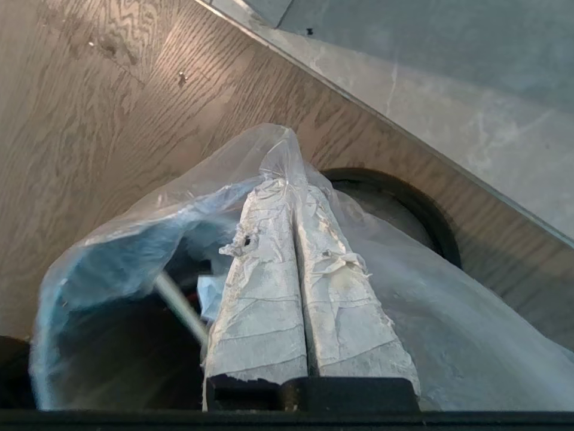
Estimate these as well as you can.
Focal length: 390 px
What distance separates pixel (366, 126) from the camera? Roughly is fine.
=> 432 millimeters
At what distance from the camera does pixel (537, 111) appear? Roughly is fine.
=> 376 millimeters
In three-dimensional space, how far apart are pixel (519, 55) and pixel (552, 52)? Roughly is fine.
=> 25 millimeters
